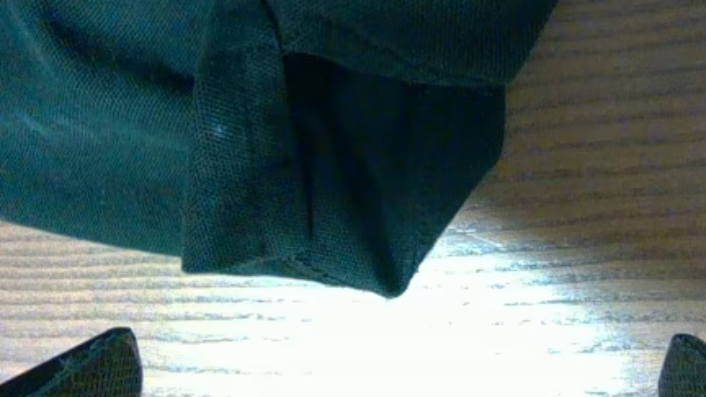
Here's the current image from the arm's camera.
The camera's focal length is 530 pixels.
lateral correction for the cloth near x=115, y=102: left
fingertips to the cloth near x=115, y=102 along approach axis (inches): 2.3
